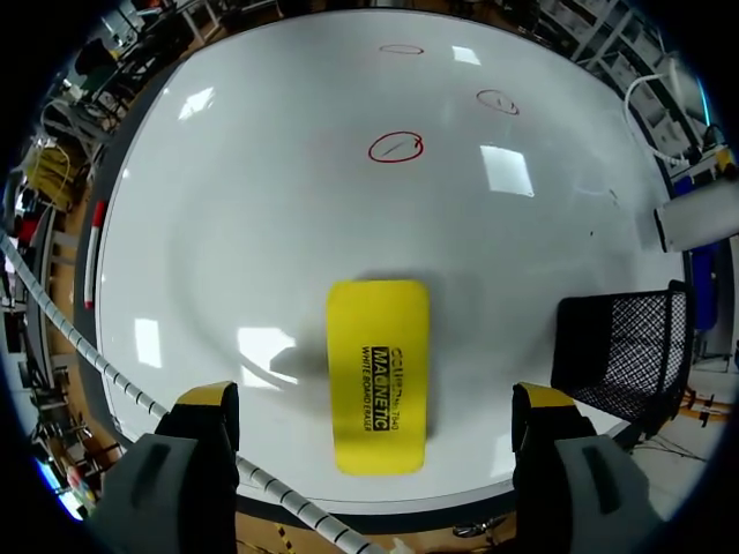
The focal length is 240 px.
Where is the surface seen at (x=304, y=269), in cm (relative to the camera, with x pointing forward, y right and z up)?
(14.3, -4.3, 0.8)

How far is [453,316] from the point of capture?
5.55 inches

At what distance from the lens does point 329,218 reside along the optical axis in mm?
147

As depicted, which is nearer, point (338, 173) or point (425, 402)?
point (425, 402)

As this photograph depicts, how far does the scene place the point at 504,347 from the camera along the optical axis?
13.9cm

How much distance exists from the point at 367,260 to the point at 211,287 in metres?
0.110

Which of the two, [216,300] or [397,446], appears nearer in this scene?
[397,446]

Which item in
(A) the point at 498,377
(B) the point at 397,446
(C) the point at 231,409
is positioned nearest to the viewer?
(C) the point at 231,409

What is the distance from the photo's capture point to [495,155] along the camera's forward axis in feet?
0.502

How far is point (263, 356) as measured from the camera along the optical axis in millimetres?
138

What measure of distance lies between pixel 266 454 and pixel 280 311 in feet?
0.358

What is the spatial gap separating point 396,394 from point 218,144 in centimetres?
23.1

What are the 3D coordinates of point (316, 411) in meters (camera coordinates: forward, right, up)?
(0.135, -0.037, -0.081)

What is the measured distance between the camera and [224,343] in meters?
0.138

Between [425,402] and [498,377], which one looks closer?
[425,402]

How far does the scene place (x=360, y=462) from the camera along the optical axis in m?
0.103

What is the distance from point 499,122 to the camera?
0.157m

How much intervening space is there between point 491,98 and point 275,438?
1.090 ft

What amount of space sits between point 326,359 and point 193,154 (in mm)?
215

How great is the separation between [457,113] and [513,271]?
0.135 m

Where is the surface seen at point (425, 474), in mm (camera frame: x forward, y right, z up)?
(130, 35, -136)

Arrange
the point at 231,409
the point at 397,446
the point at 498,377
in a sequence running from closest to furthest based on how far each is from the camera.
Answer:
1. the point at 231,409
2. the point at 397,446
3. the point at 498,377

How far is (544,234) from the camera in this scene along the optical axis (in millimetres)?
147
